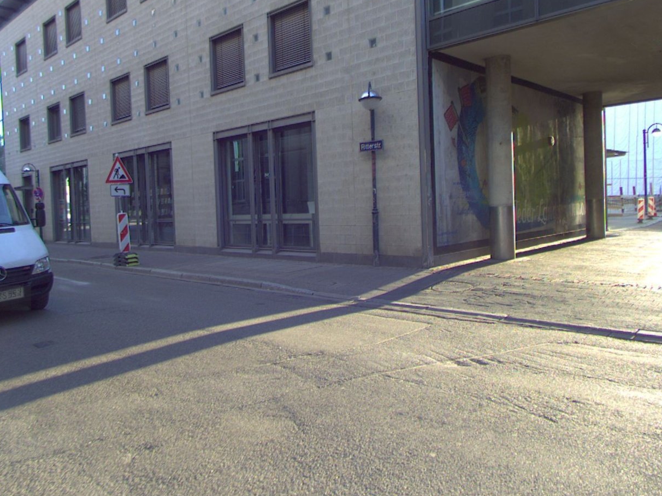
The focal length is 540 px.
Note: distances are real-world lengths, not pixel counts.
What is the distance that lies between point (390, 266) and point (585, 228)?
964 centimetres

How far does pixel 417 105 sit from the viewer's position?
10967 millimetres

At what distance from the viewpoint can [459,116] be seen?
11.9 metres

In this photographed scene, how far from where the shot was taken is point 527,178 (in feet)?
48.6

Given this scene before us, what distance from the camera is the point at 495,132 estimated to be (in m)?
12.1

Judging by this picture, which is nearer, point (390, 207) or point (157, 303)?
point (157, 303)

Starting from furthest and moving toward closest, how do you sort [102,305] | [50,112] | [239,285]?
[50,112]
[239,285]
[102,305]

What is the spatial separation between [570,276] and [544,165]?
694 centimetres

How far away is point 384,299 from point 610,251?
266 inches

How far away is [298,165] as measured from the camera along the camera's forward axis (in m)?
22.3

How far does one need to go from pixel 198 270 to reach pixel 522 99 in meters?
9.16

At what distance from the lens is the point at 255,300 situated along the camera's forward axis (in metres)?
8.84

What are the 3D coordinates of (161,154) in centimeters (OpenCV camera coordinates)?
(-626, -336, 1940)

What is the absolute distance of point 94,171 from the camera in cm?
1987

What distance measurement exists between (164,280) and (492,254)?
7.44 metres

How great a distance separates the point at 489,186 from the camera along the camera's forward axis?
42.8 ft

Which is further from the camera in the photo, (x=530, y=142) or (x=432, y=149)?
(x=530, y=142)

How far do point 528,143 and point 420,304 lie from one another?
821cm

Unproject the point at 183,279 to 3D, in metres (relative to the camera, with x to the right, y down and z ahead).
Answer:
(-3.31, 0.68, 11.88)

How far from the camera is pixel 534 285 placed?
8959 mm

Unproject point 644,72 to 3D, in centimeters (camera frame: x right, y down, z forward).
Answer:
(812, -447, 1538)

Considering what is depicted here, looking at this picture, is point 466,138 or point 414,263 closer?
point 414,263

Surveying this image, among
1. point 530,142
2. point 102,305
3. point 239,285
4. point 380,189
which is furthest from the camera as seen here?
point 530,142
